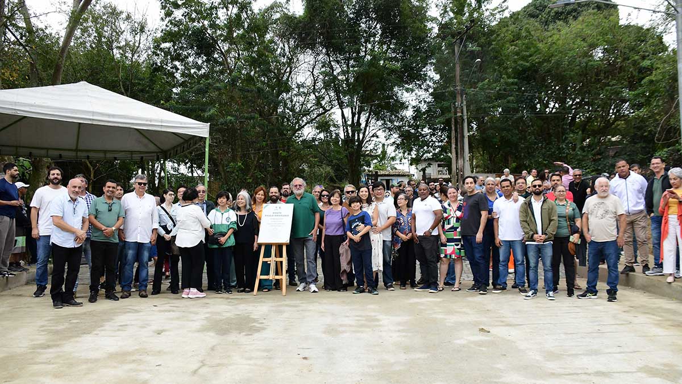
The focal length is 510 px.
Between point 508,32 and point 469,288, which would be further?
point 508,32

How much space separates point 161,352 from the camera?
462 cm

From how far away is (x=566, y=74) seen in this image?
25.5 meters

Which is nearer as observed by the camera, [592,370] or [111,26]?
[592,370]

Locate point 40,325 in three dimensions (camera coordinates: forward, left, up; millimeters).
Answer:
(5711, 3383, -1498)

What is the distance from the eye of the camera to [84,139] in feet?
42.9

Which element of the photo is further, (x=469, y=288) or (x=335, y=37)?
(x=335, y=37)

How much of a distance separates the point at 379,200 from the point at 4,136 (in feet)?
29.7

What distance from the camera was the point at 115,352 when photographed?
460 cm

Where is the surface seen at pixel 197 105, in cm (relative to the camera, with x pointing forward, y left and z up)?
(2162, 612, 368)

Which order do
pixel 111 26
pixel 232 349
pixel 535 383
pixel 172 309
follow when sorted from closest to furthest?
1. pixel 535 383
2. pixel 232 349
3. pixel 172 309
4. pixel 111 26

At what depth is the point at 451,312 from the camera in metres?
6.50

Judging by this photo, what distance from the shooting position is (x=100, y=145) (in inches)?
529

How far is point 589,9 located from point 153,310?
32.3 m

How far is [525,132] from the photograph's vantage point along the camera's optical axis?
27.4m

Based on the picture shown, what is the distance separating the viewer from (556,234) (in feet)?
24.8

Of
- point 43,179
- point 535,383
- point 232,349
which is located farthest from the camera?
point 43,179

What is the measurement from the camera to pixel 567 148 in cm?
2589

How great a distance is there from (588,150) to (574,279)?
2094cm

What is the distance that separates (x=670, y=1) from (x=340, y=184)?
19035mm

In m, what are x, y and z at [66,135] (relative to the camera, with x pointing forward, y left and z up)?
(12.65, 6.84, 1.42)

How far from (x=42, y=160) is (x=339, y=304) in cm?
1291

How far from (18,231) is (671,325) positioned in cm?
995
